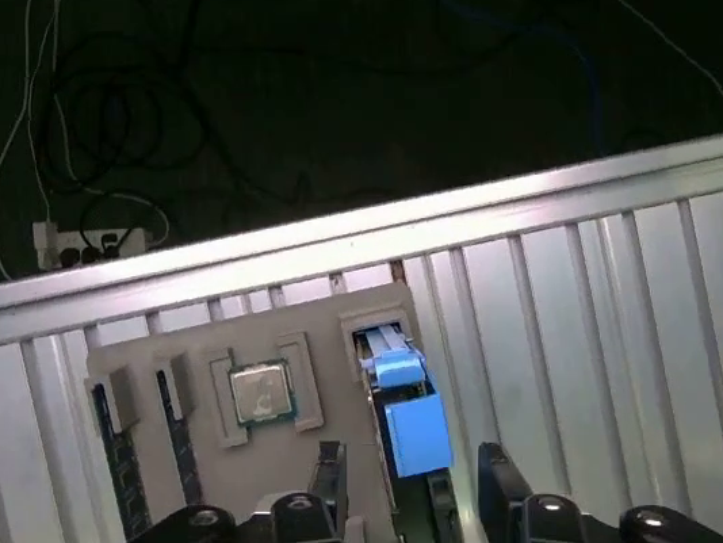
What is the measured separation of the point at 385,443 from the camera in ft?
0.632

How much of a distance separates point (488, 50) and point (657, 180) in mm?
929

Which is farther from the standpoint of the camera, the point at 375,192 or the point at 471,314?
the point at 375,192

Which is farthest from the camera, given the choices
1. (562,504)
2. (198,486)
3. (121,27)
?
(121,27)

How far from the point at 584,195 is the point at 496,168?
86.2 centimetres

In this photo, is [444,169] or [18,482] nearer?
[18,482]

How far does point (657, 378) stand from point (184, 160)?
1.053 meters

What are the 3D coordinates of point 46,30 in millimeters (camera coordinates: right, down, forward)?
(-683, -524, 1167)

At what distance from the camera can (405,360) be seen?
0.623 ft

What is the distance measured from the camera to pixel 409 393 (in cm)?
19.4

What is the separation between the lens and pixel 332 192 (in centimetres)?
117.4

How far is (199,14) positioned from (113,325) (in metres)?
1.025

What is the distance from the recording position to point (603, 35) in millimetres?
1171

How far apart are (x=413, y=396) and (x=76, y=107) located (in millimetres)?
1236

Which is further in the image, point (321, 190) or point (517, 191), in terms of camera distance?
point (321, 190)

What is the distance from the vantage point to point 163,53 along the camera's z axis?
1.163 meters

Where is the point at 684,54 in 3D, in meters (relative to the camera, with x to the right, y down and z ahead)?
(0.743, -0.498, 1.177)

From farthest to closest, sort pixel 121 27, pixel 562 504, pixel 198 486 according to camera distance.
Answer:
pixel 121 27 > pixel 198 486 > pixel 562 504

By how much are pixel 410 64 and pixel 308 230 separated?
0.938 m

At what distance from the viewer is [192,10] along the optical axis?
3.796ft

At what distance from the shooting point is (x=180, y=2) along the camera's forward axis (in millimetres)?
1156

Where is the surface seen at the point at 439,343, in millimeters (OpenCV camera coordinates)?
(51, 47, 350)

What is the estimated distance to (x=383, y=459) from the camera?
20.2 centimetres
